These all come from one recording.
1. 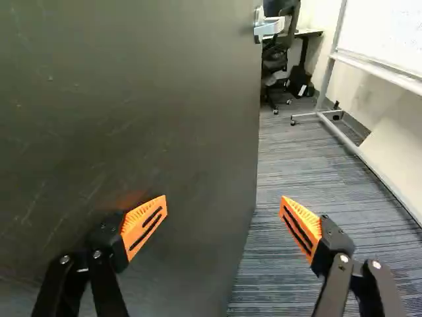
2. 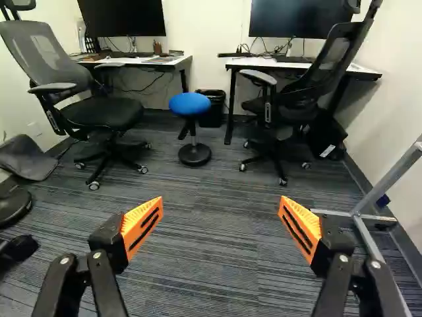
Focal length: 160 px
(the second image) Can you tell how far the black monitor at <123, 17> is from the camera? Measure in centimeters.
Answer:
145 cm.
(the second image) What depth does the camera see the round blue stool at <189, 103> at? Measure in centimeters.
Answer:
113 cm.
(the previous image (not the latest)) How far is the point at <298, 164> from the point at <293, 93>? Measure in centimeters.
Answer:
164 cm.
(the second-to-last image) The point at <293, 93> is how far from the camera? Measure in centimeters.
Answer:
247 cm.
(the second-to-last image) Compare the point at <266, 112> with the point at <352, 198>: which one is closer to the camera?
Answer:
The point at <352, 198>.
